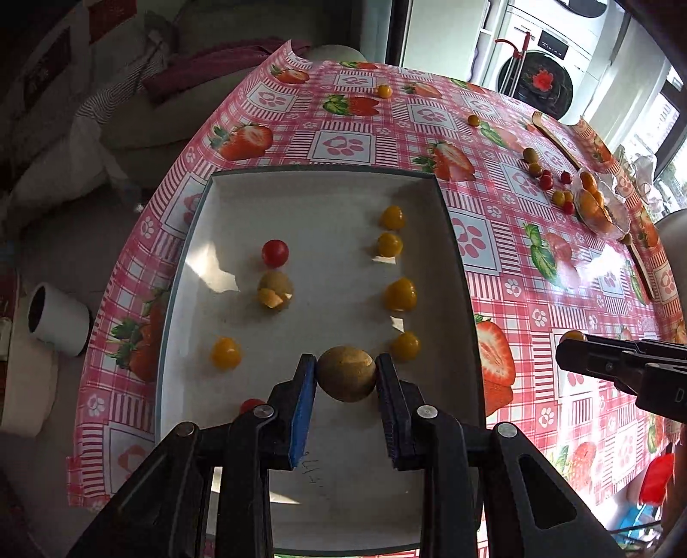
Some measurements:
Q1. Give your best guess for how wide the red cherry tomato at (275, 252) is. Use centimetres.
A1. Probably around 2.1 cm.

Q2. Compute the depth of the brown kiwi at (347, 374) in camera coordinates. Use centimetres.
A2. 10.6 cm.

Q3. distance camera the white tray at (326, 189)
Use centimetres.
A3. The camera is 23.2 cm from the white tray at (326, 189).

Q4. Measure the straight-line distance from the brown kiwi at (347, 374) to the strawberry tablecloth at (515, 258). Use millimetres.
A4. Estimated: 221 mm.

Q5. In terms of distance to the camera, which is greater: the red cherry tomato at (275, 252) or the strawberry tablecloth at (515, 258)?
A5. It's the strawberry tablecloth.

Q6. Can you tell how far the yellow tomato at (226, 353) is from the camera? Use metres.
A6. 0.159 m.

